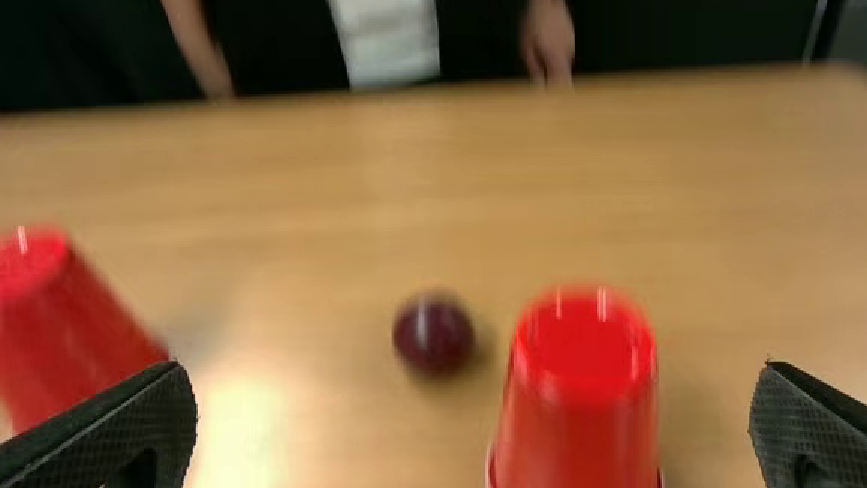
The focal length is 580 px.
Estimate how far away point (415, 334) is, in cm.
35.8
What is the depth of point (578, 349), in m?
0.247
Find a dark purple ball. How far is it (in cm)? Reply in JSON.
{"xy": [434, 336], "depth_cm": 35.7}
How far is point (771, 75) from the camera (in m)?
0.695
